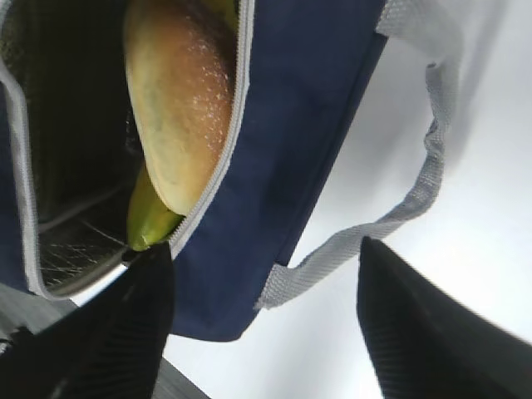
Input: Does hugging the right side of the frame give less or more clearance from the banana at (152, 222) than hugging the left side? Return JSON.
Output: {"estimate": "more"}
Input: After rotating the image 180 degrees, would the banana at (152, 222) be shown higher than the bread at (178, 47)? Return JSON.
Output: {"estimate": "yes"}
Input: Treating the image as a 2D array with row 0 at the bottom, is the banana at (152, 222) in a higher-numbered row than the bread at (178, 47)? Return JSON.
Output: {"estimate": "no"}
